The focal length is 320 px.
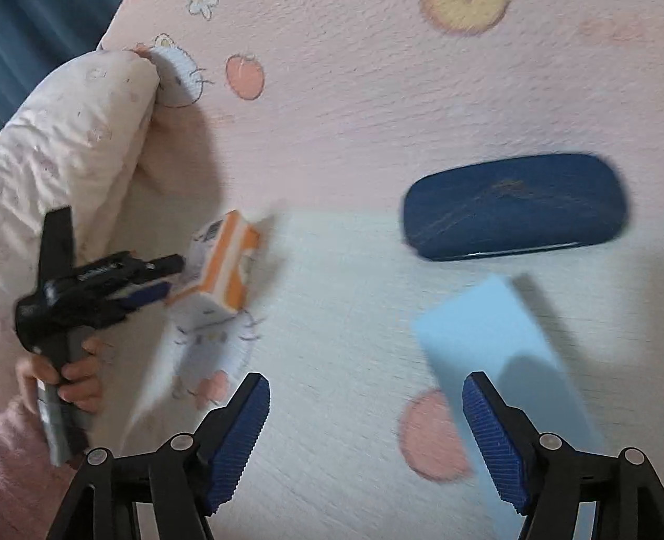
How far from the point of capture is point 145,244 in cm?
48.9

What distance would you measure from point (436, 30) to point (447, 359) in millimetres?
216

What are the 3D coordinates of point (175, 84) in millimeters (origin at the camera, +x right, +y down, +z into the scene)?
(-220, -253, 349)

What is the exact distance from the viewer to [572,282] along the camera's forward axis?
143 mm

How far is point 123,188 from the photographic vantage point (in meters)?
0.401

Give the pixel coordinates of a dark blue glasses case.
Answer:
(513, 206)

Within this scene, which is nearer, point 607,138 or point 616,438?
point 616,438

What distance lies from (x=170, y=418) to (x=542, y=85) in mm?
427

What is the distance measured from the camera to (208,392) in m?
0.265

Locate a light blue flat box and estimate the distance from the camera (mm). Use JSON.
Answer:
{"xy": [492, 340], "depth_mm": 139}

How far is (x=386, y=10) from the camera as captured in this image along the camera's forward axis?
179mm

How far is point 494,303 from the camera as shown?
5.84 inches

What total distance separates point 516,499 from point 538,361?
0.085 metres

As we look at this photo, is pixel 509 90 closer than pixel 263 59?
Yes

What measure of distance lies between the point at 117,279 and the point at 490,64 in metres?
0.325

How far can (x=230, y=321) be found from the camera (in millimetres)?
298

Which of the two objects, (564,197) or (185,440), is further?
(564,197)

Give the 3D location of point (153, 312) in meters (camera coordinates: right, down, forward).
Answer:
(-0.254, 0.056, 0.402)

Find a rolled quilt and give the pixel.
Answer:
(48, 146)

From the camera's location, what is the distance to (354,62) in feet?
0.722
